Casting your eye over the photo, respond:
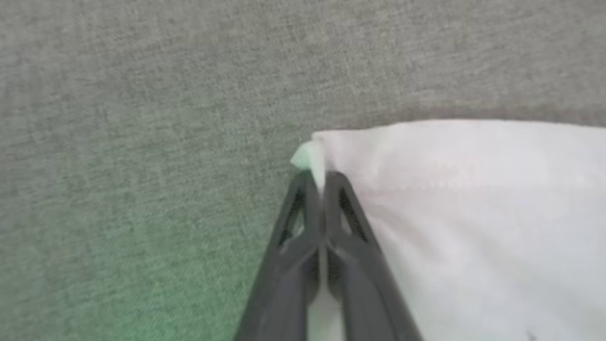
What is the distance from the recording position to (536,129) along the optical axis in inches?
4.42

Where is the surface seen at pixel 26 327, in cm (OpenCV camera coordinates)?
(-7.4, 4.3, 11.0)

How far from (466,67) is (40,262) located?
134 millimetres

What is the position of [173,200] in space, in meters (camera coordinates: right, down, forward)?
(-0.035, 0.008, 0.112)

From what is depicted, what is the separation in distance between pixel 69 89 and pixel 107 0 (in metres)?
0.03

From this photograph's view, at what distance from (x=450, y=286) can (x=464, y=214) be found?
0.066 feet

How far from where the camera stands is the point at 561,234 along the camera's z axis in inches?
4.29

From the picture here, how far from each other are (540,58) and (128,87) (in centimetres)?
12.5

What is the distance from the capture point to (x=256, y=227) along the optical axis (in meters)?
0.11

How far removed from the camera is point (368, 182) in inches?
4.33

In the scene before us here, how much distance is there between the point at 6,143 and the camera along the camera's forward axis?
0.11 meters

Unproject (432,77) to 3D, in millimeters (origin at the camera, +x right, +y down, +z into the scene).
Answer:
(40, -28, 116)

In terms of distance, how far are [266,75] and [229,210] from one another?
0.04m

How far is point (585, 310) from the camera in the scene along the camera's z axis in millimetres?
107

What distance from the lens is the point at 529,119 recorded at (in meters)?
0.12

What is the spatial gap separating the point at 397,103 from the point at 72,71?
0.09 meters

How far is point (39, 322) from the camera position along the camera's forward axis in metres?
0.11

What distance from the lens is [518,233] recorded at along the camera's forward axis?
4.27 inches
